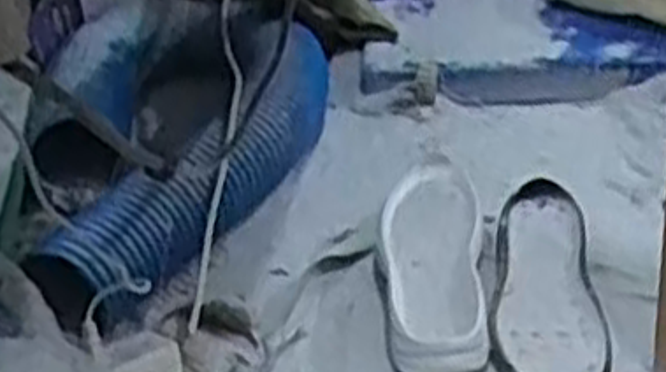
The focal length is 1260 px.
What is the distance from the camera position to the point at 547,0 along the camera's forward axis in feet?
5.128

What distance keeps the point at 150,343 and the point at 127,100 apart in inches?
16.71

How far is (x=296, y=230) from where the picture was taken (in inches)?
51.20

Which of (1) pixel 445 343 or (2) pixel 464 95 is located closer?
(1) pixel 445 343

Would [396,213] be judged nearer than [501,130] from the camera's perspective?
Yes

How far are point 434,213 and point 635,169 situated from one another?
10.28 inches

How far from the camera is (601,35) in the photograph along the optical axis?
152.3 centimetres

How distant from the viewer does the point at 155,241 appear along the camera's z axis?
3.930 feet

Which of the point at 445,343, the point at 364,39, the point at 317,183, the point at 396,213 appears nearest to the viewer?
the point at 445,343

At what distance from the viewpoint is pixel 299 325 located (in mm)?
1173

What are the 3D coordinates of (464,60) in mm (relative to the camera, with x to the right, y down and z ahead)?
(154, -147, 1462)

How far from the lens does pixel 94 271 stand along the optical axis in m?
1.157

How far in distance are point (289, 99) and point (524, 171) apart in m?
0.270

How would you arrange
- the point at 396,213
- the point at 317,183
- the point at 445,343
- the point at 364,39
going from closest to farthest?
1. the point at 445,343
2. the point at 396,213
3. the point at 317,183
4. the point at 364,39

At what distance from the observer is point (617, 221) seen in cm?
128.4

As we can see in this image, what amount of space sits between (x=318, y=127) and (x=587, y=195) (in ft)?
1.053

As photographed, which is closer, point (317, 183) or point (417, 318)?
point (417, 318)

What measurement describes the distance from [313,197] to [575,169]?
28.2cm

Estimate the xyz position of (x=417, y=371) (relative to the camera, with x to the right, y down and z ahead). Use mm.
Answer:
(74, 163, 1104)

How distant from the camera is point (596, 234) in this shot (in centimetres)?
124.9

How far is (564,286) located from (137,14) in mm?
646

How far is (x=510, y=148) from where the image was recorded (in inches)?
55.43

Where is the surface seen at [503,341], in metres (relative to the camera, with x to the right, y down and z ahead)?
(0.155, 0.141, 1.132)
